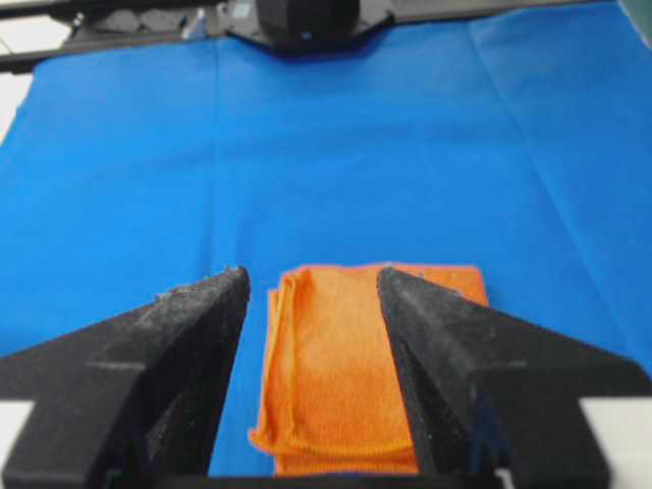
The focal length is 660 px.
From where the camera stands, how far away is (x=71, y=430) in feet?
0.255

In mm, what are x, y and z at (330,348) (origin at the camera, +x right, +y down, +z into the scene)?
(6, 60, 421)

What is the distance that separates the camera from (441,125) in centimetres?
62.0

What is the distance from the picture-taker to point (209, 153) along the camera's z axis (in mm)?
614

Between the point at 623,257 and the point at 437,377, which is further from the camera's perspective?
the point at 623,257

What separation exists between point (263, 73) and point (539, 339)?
65.8 cm

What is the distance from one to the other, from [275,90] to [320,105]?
0.192ft

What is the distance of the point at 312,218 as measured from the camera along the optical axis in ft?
1.764

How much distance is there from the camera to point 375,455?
36.7 cm

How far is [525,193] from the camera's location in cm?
54.1

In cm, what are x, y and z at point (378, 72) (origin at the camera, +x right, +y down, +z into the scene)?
(6.0, -19.1, 69.9)

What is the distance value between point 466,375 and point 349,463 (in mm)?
300

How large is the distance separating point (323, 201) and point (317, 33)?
279mm

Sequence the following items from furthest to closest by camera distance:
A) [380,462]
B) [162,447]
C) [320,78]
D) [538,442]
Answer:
1. [320,78]
2. [380,462]
3. [162,447]
4. [538,442]

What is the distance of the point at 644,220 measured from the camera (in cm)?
50.8

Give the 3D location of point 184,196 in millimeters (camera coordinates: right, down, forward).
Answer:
(-118, -50, 570)

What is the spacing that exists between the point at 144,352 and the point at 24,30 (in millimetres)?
911

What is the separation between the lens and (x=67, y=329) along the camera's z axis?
0.467 meters

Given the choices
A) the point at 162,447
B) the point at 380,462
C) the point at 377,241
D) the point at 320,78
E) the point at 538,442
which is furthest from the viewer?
the point at 320,78

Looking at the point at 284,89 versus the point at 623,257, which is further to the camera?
the point at 284,89

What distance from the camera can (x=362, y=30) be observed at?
74.3 centimetres
